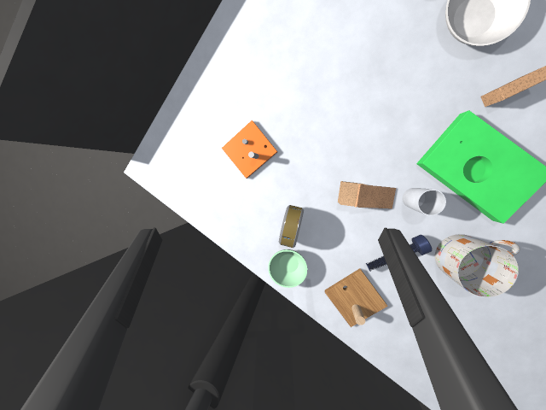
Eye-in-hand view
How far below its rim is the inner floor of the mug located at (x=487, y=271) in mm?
79
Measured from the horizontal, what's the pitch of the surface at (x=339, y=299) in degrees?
0
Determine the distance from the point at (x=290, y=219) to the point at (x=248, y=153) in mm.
176
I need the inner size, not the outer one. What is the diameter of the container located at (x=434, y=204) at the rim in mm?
43
